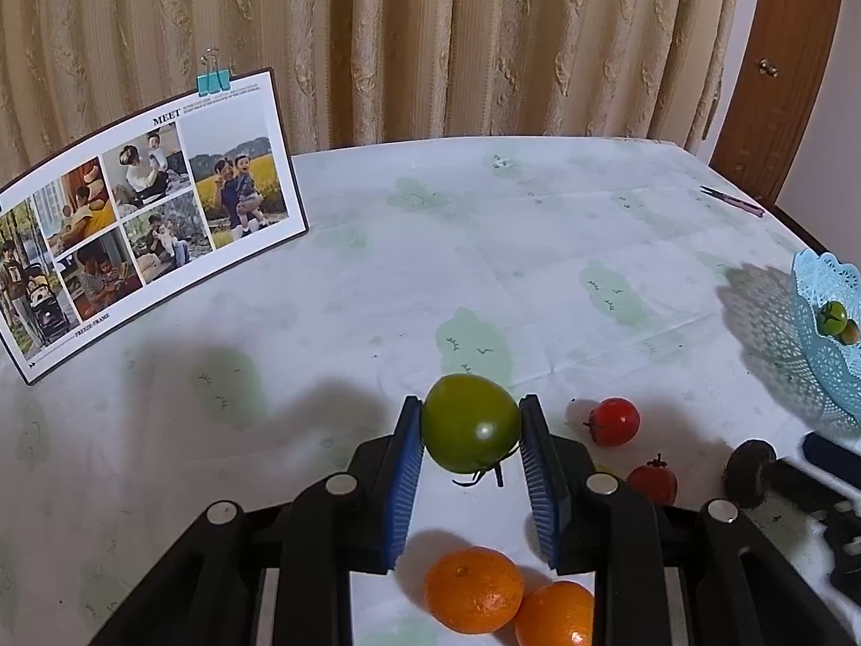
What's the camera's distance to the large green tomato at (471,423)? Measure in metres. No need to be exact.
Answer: 0.11 m
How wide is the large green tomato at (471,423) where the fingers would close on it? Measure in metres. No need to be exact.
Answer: 0.03 m
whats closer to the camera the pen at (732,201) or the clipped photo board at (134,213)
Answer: the clipped photo board
